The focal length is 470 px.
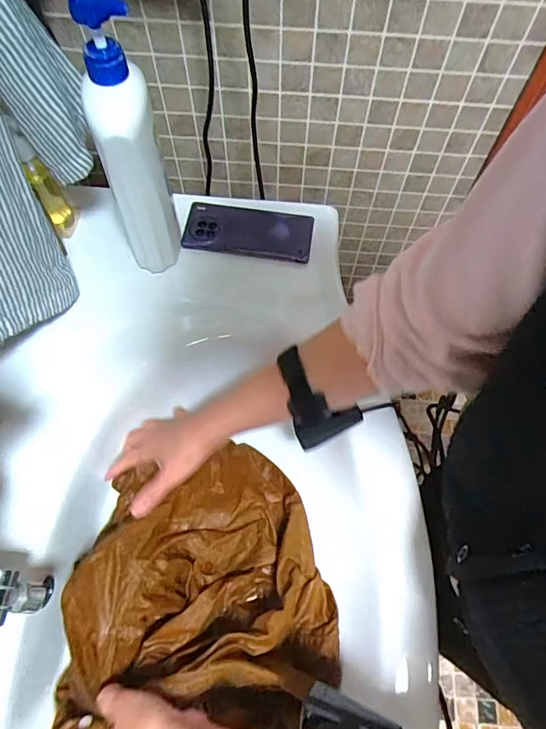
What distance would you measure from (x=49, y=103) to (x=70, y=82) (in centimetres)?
2.9

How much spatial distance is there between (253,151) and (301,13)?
21.0 centimetres

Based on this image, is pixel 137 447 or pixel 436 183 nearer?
pixel 137 447

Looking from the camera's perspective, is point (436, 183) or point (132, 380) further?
point (436, 183)

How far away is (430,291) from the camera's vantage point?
293mm

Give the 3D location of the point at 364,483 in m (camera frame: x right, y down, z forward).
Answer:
(0.101, 0.131, 0.517)

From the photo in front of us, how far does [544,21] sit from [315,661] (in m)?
0.743

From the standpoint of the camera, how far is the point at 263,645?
43.8 cm

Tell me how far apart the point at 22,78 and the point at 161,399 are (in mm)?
358

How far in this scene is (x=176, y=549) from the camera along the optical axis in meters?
0.490

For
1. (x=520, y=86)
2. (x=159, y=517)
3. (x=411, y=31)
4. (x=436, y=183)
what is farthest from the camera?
(x=436, y=183)

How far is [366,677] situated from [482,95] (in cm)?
69.4

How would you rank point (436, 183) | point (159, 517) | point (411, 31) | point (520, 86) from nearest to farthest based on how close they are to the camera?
point (159, 517) < point (411, 31) < point (520, 86) < point (436, 183)

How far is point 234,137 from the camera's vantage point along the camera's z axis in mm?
700

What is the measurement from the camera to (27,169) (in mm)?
548

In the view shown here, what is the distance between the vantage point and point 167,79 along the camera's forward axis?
62.5cm

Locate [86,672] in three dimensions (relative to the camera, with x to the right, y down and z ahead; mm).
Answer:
(-170, 280, 434)

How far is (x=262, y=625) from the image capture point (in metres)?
0.450

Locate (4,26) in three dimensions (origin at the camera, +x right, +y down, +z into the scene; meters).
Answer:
(-0.214, -0.269, 0.368)

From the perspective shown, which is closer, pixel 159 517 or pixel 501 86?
pixel 159 517

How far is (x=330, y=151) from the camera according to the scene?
70.7 centimetres

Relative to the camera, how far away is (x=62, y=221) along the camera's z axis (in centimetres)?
62.5

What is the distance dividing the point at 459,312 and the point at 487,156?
54.3cm
